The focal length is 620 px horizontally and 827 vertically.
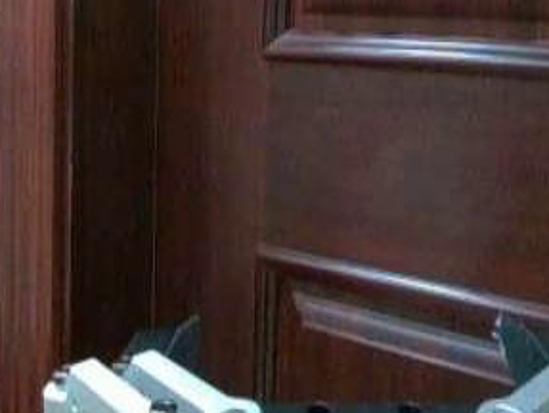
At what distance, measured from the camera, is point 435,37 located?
0.429 metres

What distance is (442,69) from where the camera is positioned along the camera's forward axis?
0.428m

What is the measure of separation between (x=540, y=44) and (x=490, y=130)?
0.054 meters

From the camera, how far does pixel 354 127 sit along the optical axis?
467 mm

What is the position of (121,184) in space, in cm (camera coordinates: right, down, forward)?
(-13.1, -1.5, 54.0)

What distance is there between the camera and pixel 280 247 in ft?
1.673

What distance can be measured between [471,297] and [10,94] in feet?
1.215

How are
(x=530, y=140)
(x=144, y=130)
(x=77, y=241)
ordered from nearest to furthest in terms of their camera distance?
(x=530, y=140) < (x=77, y=241) < (x=144, y=130)

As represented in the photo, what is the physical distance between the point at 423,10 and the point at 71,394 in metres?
0.353

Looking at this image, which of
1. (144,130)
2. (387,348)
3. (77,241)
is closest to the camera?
(387,348)

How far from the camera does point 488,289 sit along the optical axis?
0.428 meters

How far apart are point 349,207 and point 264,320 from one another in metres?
0.107

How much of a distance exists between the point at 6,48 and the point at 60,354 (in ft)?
0.610

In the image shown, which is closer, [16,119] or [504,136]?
[504,136]

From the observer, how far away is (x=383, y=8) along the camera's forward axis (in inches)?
17.63

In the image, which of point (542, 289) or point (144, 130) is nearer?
point (542, 289)

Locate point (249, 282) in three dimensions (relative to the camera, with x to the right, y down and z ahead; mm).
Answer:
(-20, 46, 527)

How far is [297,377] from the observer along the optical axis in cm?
51.3

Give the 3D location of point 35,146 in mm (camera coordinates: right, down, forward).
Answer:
(-186, -36, 492)

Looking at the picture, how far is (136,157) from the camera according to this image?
0.550 meters

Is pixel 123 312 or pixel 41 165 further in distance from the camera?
pixel 123 312

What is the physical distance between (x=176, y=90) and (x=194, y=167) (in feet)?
0.175

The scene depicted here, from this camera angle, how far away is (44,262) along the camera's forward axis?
19.66 inches
